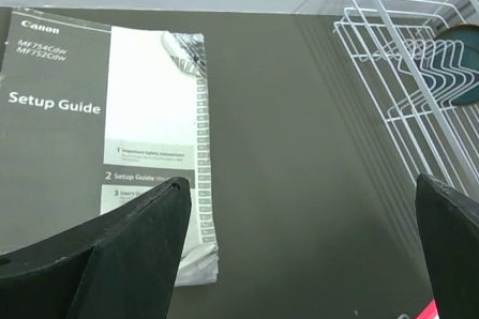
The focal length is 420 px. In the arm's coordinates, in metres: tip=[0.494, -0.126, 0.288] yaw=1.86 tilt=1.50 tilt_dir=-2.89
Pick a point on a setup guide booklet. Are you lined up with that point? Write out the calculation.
Setup guide booklet: at (89, 121)
Where the gripper would land, going straight down: (131, 316)
Offset right in the picture ≈ -0.077 m
Offset up in the picture ≈ 0.151 m
Picture right, in the arm's axes = (cos(yaw), sin(yaw)) = (cos(1.86), sin(1.86)) = (-0.285, 0.958)
Picture up, in the arm's axes = (-sin(yaw), cos(yaw)) = (-0.958, -0.285)
Move = offset right * picture right + offset up * picture up = -0.077 * (-0.285, 0.958) + 0.151 * (-0.958, -0.285) = (-0.123, -0.117) m
Goal = tip + move = (0.494, -0.126) + (-0.123, -0.117) = (0.371, -0.243) m
Distance to move = sqrt((-0.123)^2 + (-0.117)^2) = 0.170 m
Lined up (within 0.02 m)? 0.170 >= 0.02, so no
